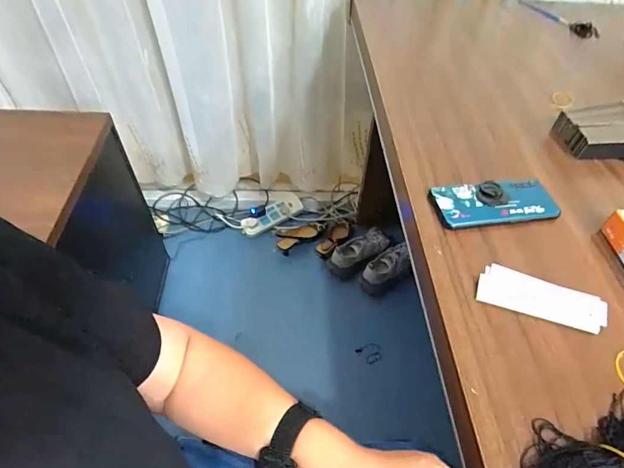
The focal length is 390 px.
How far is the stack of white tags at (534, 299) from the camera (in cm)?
42.5
